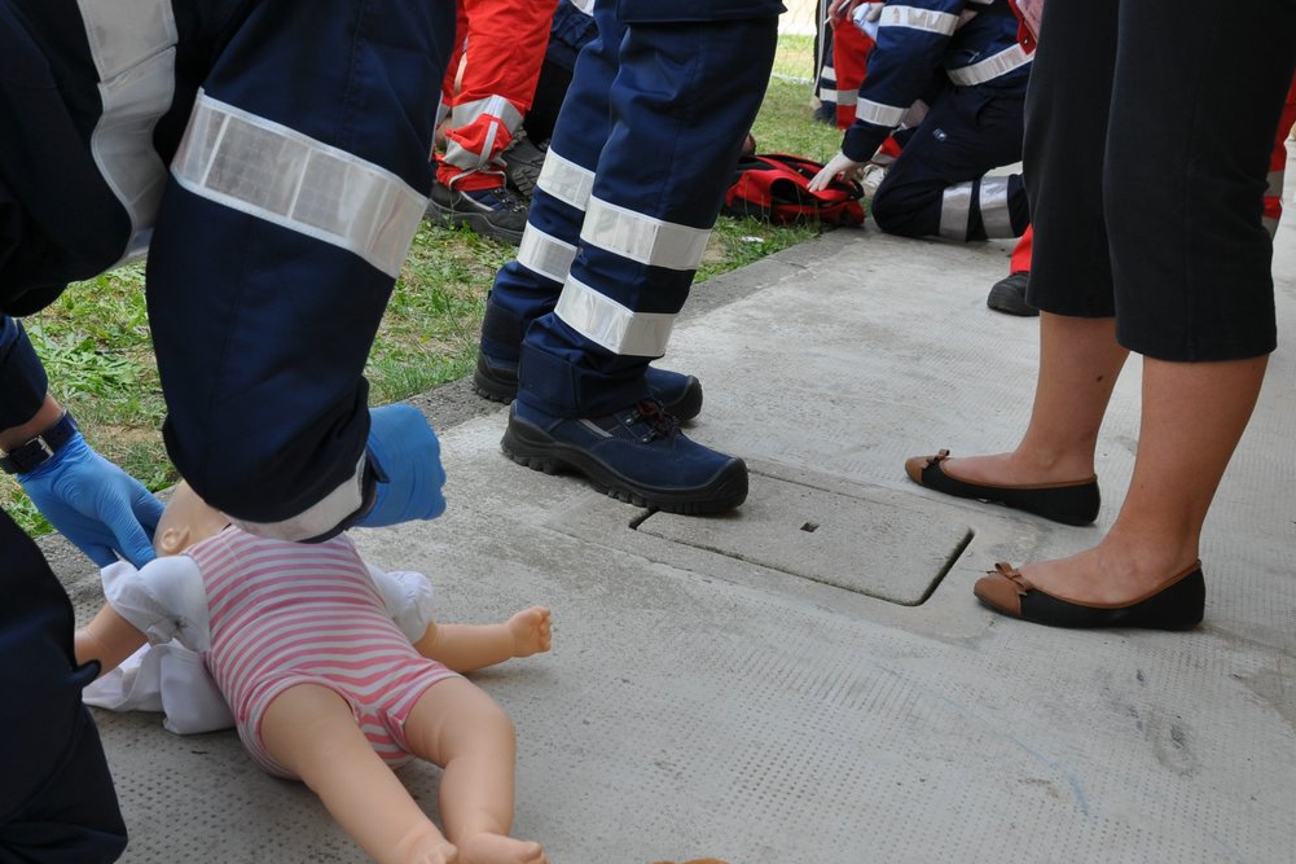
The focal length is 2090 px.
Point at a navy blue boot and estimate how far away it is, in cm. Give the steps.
Location: (629, 457)
Edges: (505, 425), (747, 487)
Apparent span = √((747 − 505)² + (487 − 425)²) = 250 px
Real span ≈ 29.6 cm
Distance = focal length × real span / apparent span = 2090 × 29.6 / 250 = 247.5 cm
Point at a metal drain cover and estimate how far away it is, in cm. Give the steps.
Location: (830, 539)
Edges: (636, 526), (963, 551)
Apparent span = √((963 − 636)² + (551 − 526)²) = 328 px
Real span ≈ 37.8 cm
Distance = focal length × real span / apparent span = 2090 × 37.8 / 328 = 240.9 cm
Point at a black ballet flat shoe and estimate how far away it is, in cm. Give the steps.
Location: (1079, 615)
Edges: (974, 593), (1202, 608)
Apparent span = √((1202 − 974)² + (608 − 593)²) = 228 px
Real span ≈ 24.2 cm
Distance = focal length × real span / apparent span = 2090 × 24.2 / 228 = 221.8 cm
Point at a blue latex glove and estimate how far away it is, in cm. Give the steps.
Location: (95, 504)
Edges: (43, 464), (152, 549)
Apparent span = √((152 − 43)² + (549 − 464)²) = 138 px
Real span ≈ 13.9 cm
Distance = focal length × real span / apparent span = 2090 × 13.9 / 138 = 210.5 cm
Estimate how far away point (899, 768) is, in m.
1.912
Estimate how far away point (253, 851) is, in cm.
174.3
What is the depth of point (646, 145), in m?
2.477
